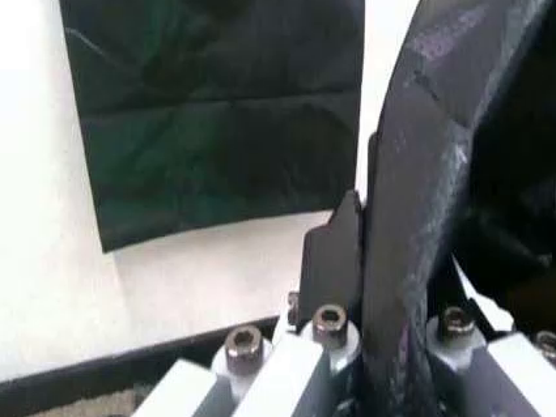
closest to lens, the surface at <122, 224> or the garbage bag at <419, 190>: garbage bag at <419, 190>
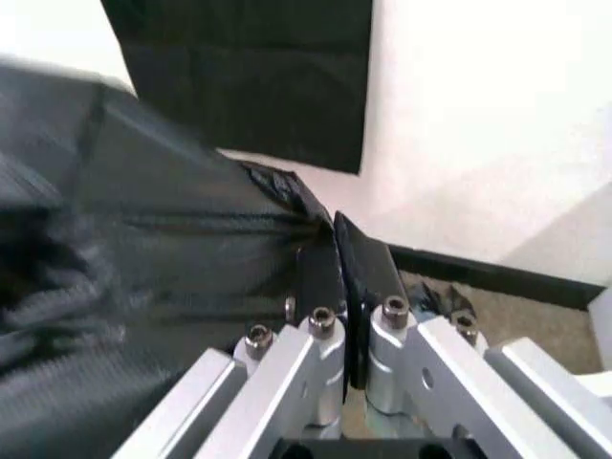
closest to lens, the surface at <534, 313> or the surface at <568, 150>: surface at <568, 150>
